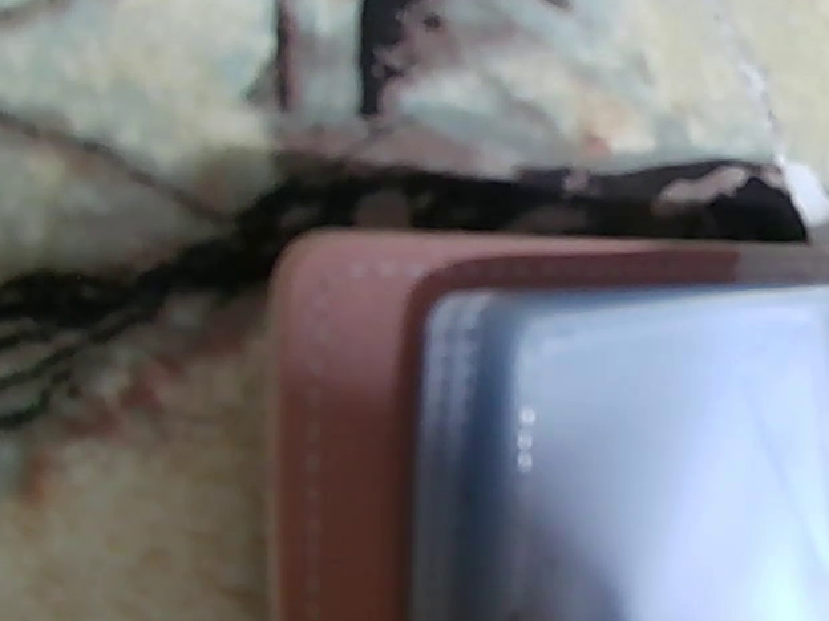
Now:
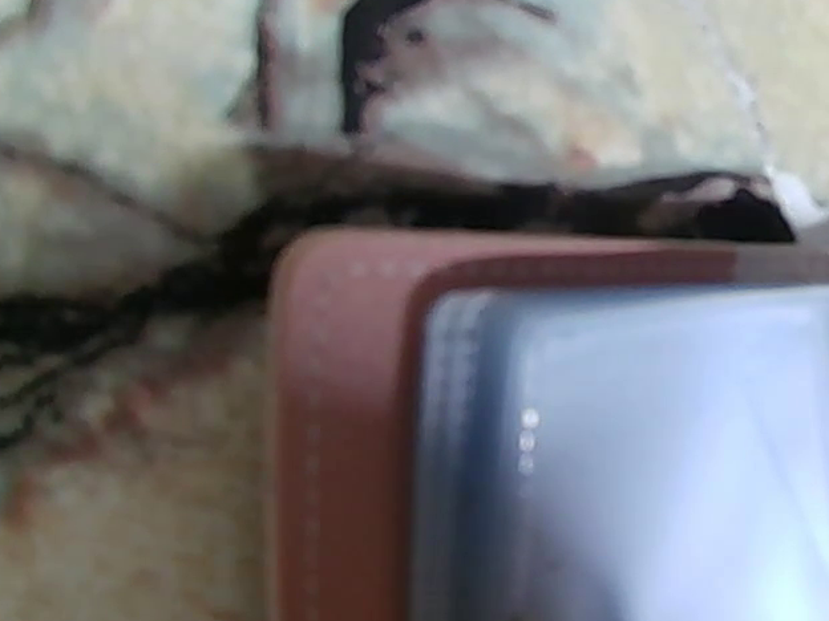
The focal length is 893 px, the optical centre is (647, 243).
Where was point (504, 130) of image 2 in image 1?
[519, 116]
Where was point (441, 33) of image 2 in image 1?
[458, 19]
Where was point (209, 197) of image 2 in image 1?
[228, 176]
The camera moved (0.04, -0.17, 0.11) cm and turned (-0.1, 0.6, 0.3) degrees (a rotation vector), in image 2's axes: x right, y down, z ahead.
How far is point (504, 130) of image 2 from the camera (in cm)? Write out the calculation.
Same point in image 1: (519, 116)
Lens distortion: small
With the camera's turn undone = (519, 116) rotated by (0.1, -0.6, -0.3) degrees = (509, 115)
Disparity in y = 115 - 130 = -15 px
Pixels from centre = 115 - 243 = -128 px
Depth = (focal length * move down - pixels from centre * move ahead) / disparity = (893 * (-0.17) - (-128) * 0.11) / (-15) = (-151.81 - (-14.08)) / (-15) = -137.73 / (-15) = 9.2 cm
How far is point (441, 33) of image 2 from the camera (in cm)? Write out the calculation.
Same point in image 1: (458, 19)
Lens distortion: too large to triangulate
Estimated depth ~ 8.6 cm
